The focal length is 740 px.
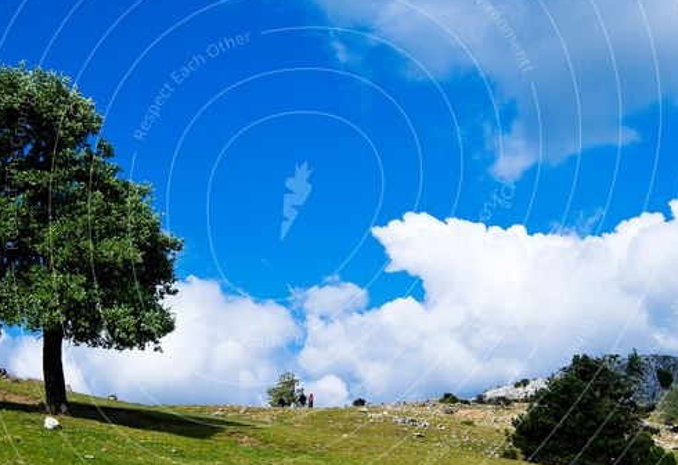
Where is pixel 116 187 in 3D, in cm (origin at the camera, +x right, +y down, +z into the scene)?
(-1239, -251, 4073)

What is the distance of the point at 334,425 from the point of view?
59129 mm

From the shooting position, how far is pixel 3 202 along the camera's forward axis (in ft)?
122

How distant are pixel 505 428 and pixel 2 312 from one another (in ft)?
161

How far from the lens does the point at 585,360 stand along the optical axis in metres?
68.0

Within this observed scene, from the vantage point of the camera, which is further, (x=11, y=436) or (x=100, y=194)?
(x=100, y=194)

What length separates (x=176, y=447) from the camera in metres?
32.5

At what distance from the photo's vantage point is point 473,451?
52.3m

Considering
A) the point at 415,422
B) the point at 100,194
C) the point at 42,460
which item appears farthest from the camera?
the point at 415,422

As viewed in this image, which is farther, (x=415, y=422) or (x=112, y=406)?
(x=415, y=422)

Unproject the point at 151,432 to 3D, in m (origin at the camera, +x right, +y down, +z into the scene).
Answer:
(-9.41, 10.02, 36.63)

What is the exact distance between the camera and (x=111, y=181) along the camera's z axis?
40.6 metres

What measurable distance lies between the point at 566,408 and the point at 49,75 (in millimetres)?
43430

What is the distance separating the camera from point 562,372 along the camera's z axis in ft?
219

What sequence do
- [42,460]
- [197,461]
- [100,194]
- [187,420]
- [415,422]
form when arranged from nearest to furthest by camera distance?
[42,460], [197,461], [100,194], [187,420], [415,422]

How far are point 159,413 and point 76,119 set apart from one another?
21.2 meters

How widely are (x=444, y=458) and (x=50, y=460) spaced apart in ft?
72.1

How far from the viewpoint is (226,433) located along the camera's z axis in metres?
39.9

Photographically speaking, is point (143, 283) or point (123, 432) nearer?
point (123, 432)

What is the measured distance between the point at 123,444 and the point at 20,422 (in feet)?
15.7

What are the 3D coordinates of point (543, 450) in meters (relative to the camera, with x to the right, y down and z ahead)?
(14.69, 15.77, 54.53)

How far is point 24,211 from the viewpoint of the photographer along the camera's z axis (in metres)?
37.0

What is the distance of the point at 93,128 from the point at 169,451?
62.8ft
